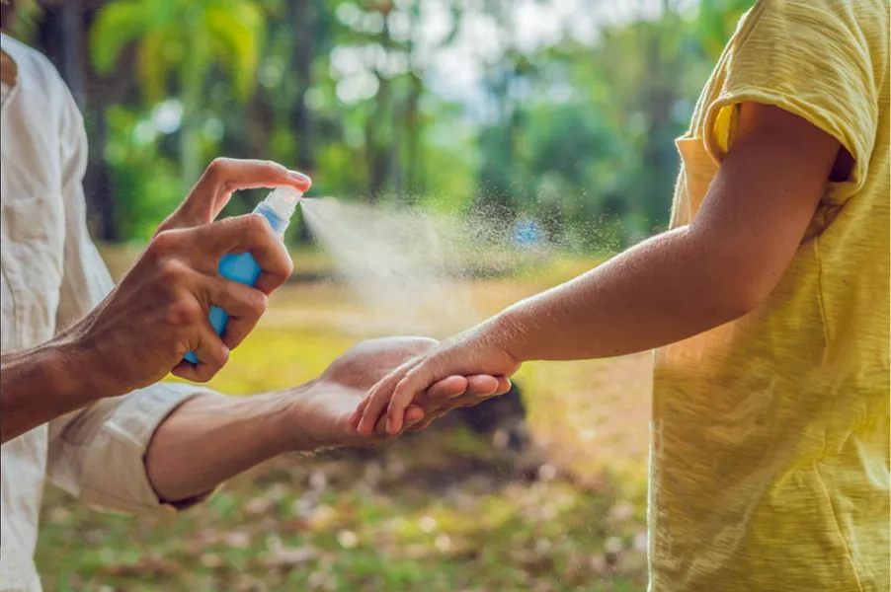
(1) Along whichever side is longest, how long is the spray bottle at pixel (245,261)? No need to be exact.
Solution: Roughly 12 centimetres at its longest.
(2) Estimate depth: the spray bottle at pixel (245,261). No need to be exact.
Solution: 87 centimetres or so.
